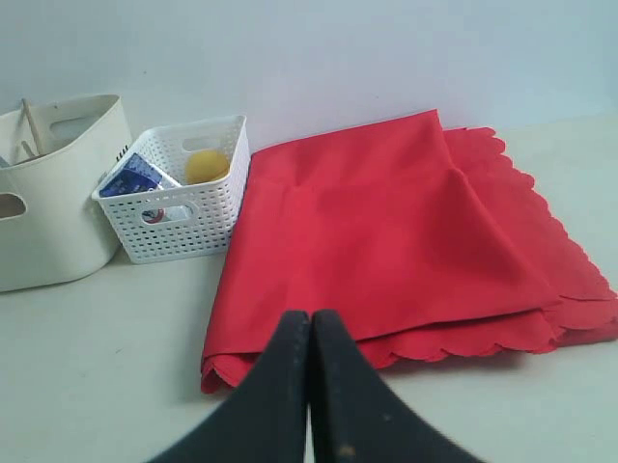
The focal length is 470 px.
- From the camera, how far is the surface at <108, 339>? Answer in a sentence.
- Relative to the camera, the surface at <108, 339> sits at a depth of 43.5 cm.
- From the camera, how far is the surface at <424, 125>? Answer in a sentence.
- Relative to the camera, the surface at <424, 125> sits at a depth of 63.4 cm.
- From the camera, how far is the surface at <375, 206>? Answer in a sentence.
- Relative to the camera, the surface at <375, 206> sits at a depth of 53.7 cm.
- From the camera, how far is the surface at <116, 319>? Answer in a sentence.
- Relative to the camera, the surface at <116, 319> sits at a depth of 45.7 cm.
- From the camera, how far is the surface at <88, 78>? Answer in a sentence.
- Relative to the camera, the surface at <88, 78> sits at a depth of 64.3 cm.
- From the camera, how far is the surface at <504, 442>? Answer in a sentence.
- Relative to the camera, the surface at <504, 442> sits at a depth of 29.8 cm.
